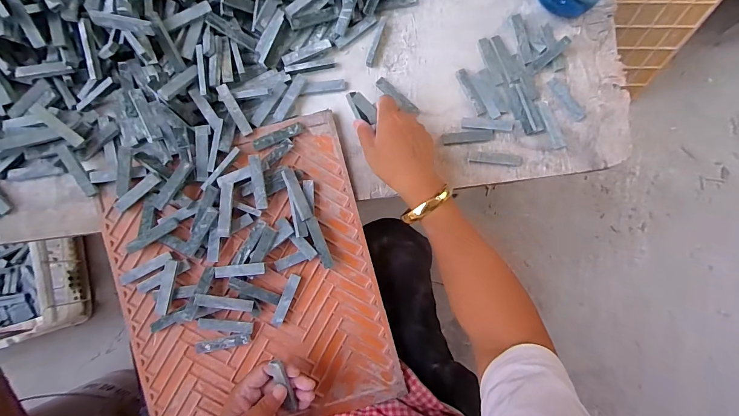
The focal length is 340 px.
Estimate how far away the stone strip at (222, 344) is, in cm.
39.4
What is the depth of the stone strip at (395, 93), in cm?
43.1
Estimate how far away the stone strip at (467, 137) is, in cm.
42.8
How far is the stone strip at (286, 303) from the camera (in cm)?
40.0
